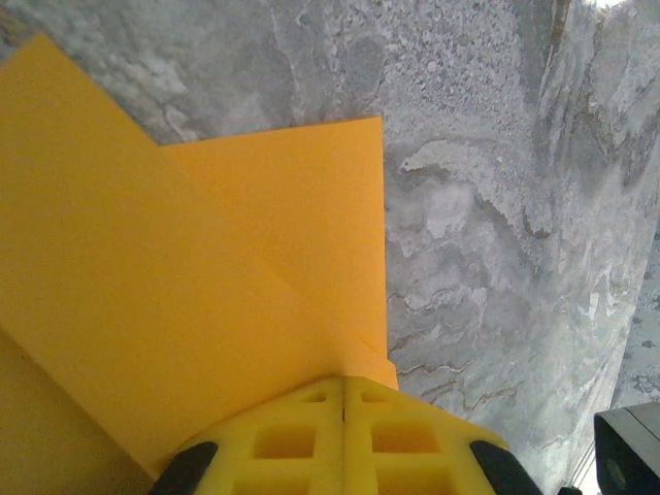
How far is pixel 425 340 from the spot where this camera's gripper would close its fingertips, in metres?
0.038

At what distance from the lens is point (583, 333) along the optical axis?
0.284 m

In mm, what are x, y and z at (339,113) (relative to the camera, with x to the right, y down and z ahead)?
(1, -25, 77)

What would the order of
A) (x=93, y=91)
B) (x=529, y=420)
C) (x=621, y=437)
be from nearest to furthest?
(x=93, y=91) < (x=621, y=437) < (x=529, y=420)

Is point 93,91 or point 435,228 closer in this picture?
point 93,91

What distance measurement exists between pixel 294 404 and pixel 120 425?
0.030 meters

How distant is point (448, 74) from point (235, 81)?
6.0cm

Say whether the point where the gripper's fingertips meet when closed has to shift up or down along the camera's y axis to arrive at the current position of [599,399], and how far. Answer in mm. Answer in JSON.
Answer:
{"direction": "down", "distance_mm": 122}

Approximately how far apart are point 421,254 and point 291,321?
0.047m

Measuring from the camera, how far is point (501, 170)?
0.433ft

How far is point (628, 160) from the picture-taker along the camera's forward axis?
0.869ft

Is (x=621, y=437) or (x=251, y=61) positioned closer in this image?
(x=251, y=61)

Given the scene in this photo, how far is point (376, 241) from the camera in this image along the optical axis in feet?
0.299

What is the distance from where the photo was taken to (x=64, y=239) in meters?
0.048

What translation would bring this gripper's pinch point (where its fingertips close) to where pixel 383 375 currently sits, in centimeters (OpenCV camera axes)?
(1.1, -0.3, 1.0)

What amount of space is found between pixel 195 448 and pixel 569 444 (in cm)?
38.8

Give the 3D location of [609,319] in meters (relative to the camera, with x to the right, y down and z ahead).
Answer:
(0.240, 0.062, 0.349)

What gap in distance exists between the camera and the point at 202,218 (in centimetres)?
6.0

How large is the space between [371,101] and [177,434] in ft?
0.229

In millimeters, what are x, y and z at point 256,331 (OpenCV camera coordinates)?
(-14, 14, 70)

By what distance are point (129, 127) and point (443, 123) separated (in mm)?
76

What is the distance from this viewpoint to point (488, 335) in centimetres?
15.6

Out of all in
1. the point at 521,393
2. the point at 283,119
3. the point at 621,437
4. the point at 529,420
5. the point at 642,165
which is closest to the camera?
the point at 283,119

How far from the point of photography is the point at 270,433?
0.071 meters

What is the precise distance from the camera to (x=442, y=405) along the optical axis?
140 millimetres

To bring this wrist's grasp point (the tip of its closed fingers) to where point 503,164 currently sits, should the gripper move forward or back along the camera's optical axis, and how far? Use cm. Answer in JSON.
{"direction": "forward", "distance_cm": 3.9}
